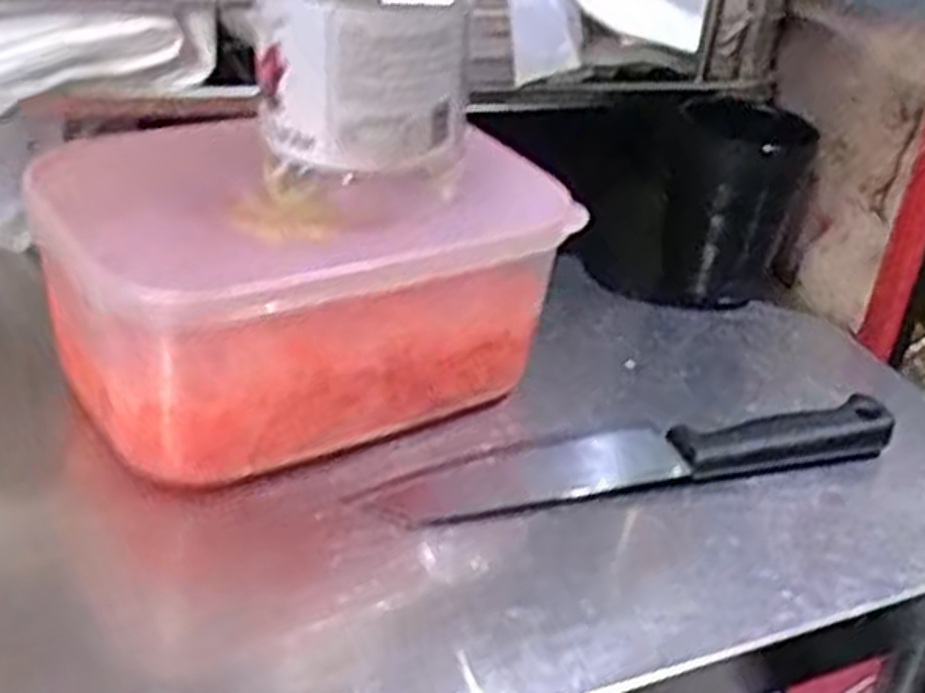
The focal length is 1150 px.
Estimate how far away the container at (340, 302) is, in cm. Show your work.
Opposite edges: (48, 306), (588, 213)
Actual size across the view ≈ 25.7 cm
Size in the image = √((588 − 48)² + (306 − 213)²) = 548 px
Distance = focal length × actual size / size in the image = 1150 × 25.7 / 548 = 53.9 cm
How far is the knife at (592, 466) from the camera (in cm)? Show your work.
Opposite edges: (356, 504), (892, 421)
Actual size across the view ≈ 25.4 cm
Size in the image = √((892 − 356)² + (504 − 421)²) = 542 px
Distance = focal length × actual size / size in the image = 1150 × 25.4 / 542 = 53.9 cm
